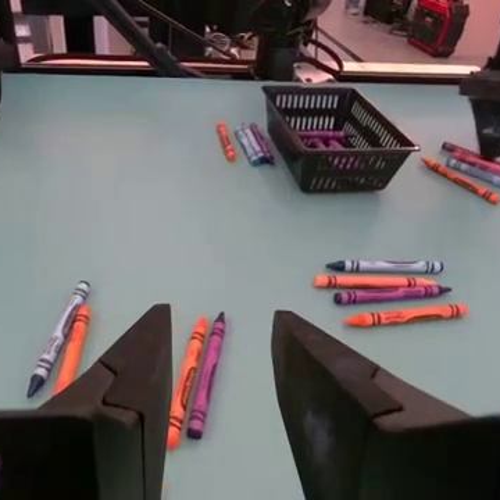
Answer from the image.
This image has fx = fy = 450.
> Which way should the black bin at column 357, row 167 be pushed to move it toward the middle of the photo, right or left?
left
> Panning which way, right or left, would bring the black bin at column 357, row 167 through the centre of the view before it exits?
right
